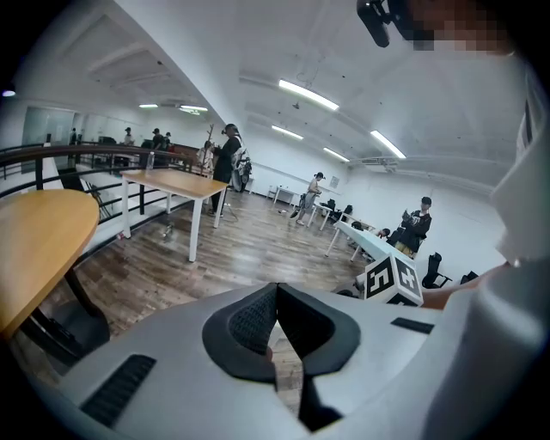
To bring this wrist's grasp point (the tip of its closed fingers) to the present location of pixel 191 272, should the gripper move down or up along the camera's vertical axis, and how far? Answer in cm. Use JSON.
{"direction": "down", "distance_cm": 48.1}

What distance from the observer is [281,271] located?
163.9 centimetres

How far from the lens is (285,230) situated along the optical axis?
10.131 ft

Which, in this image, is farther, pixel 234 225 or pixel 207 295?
pixel 234 225

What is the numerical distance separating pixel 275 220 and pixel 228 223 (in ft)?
4.795

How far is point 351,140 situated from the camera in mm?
4003

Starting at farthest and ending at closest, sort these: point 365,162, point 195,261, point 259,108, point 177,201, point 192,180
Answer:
point 365,162
point 259,108
point 177,201
point 192,180
point 195,261

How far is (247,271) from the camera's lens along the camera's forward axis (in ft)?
4.653

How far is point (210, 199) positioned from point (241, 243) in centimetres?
205.1

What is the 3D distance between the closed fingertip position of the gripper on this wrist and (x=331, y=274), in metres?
2.180

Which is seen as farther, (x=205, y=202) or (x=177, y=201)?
(x=205, y=202)

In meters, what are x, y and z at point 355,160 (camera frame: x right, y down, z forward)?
(3.339, -2.463, 4.718)

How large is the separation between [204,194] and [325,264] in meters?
2.155

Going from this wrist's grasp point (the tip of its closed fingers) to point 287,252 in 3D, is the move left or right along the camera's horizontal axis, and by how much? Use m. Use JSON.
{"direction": "right", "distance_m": 0.185}

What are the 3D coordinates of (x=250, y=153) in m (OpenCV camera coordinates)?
(-1.145, -2.927, 5.410)

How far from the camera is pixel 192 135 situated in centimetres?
471.2

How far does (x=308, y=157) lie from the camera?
559.7 centimetres

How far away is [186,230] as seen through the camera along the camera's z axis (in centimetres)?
168.7

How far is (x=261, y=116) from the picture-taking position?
433.7 cm

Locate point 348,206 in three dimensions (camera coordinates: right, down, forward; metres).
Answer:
(3.373, -0.555, 5.593)

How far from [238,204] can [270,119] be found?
3712 millimetres

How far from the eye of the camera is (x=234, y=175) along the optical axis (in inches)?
87.49

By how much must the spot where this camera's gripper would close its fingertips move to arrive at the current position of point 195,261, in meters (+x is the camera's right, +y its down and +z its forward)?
(-0.885, 0.418, 1.137)

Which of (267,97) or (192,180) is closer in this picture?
(192,180)

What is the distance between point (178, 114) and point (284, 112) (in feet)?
16.048

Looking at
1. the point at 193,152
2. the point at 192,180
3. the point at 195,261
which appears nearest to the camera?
the point at 195,261

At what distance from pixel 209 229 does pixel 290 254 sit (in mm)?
1390
